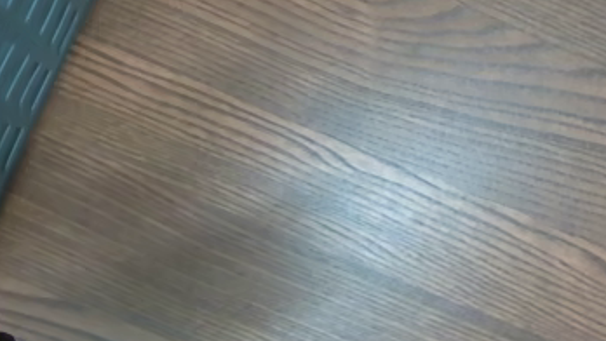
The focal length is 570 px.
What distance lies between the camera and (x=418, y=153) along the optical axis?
37.9 cm

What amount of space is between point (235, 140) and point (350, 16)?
0.372 ft

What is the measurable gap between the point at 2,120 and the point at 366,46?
8.83 inches

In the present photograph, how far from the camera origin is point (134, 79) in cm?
36.9

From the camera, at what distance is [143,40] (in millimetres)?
370

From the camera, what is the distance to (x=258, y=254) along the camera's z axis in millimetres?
369

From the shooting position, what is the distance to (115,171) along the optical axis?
36.6 cm

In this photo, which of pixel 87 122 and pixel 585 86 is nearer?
pixel 87 122

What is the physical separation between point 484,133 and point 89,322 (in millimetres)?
288

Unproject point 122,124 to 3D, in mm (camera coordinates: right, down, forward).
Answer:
(-116, -30, 367)

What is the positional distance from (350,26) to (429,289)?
0.602ft

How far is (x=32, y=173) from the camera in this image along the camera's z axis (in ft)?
1.188

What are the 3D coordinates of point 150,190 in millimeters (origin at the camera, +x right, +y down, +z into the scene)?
(-98, 13, 367)

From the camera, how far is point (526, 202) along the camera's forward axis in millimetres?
383

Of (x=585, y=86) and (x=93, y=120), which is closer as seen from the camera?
(x=93, y=120)

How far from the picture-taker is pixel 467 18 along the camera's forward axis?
38.6cm

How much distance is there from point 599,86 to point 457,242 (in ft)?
0.493

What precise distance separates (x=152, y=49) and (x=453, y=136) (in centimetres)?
20.8

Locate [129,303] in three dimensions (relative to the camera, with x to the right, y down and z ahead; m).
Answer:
(-0.110, 0.085, 0.363)

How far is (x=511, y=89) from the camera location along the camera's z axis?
0.385m
